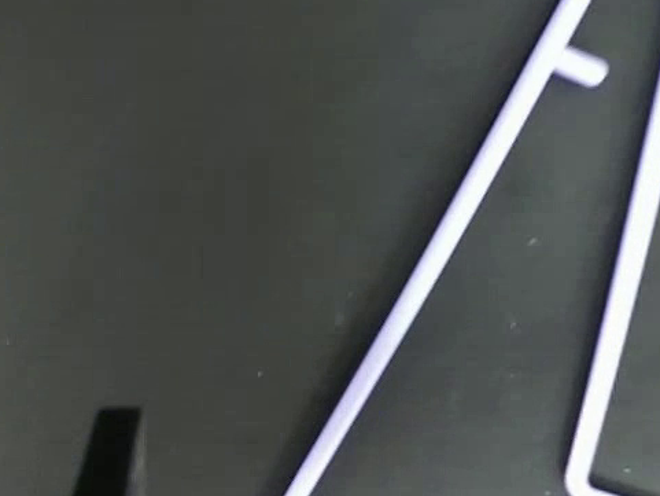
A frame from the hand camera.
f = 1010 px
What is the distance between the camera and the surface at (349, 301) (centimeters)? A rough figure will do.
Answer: The camera is 32 cm from the surface at (349, 301).
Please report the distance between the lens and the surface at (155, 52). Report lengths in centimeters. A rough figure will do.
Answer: Looks like 27 cm.
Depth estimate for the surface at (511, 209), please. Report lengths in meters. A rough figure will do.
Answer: I'd estimate 0.31 m.
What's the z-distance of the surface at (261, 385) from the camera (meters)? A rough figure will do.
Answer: It's about 0.33 m away.
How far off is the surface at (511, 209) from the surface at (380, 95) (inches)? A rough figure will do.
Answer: The distance is about 2 in.
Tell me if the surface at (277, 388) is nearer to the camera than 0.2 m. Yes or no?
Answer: no
